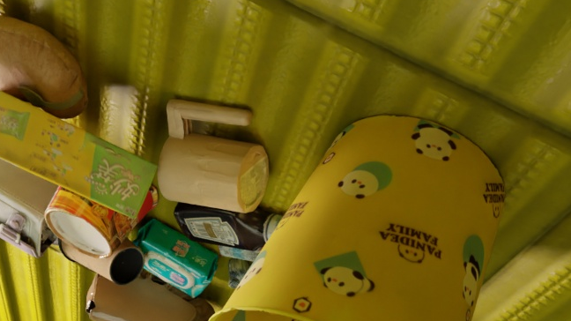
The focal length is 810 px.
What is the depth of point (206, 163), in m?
0.880
